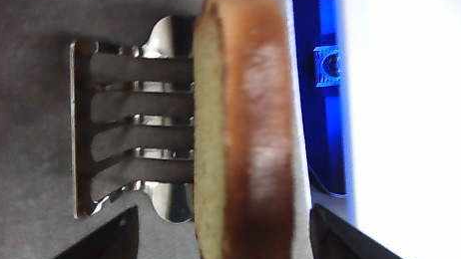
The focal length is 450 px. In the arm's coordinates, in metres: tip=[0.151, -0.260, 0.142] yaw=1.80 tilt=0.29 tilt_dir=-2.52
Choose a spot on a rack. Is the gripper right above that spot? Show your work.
Rack: pixel (113, 129)
Spot straight below the gripper: (228, 237)
Offset right in the image ≈ -0.068 m
Offset up in the image ≈ 0.020 m
Image right, in the arm's axes = (cos(yaw), sin(yaw)) = (cos(1.80), sin(1.80)) = (-0.227, 0.974)
Image up, in the arm's axes = (-sin(yaw), cos(yaw)) = (-0.974, -0.227)
Move = offset right · image right + offset up · image up = -0.068 · (-0.227, 0.974) + 0.020 · (-0.974, -0.227) = (-0.004, -0.071) m
Target = tip + move = (0.151, -0.260) + (-0.004, -0.071) = (0.147, -0.331) m
Length of the move = √((-0.004)² + (-0.071)²) = 0.071 m
Lined up (within 0.02 m)? 0.071 ≥ 0.02, so no
